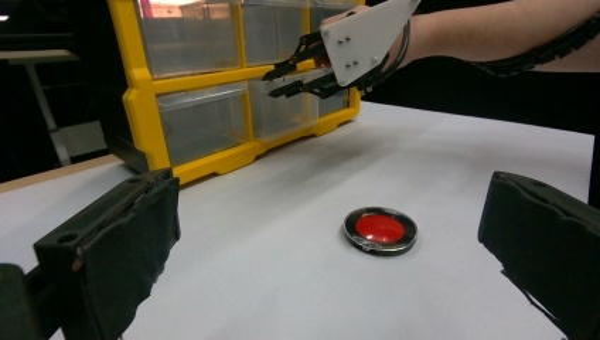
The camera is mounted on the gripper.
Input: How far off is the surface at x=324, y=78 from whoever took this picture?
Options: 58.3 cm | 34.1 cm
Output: 34.1 cm
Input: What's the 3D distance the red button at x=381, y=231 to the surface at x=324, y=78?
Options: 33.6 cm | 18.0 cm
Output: 18.0 cm
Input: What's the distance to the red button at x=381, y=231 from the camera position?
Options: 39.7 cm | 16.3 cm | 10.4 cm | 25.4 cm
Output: 25.4 cm
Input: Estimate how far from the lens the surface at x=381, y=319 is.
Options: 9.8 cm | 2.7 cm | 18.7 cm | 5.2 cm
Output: 18.7 cm
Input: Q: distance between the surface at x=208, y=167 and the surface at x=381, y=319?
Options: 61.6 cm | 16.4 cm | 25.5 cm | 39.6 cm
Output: 25.5 cm
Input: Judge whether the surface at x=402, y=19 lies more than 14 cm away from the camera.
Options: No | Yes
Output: Yes
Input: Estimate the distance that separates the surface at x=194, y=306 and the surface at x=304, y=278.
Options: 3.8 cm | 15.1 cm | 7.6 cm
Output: 7.6 cm
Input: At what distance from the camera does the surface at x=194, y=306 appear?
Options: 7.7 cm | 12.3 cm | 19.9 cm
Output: 19.9 cm
